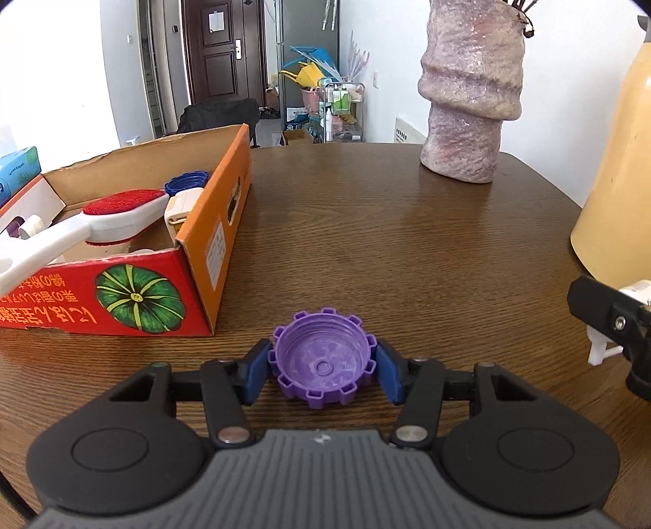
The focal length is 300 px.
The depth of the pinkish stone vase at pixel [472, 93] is 262 millimeters.
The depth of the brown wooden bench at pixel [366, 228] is 263 millimeters.
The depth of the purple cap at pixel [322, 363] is 147 millimeters.
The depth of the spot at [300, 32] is 2060 millimeters.
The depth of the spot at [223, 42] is 3183 millimeters.
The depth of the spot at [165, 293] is 145 millimeters.
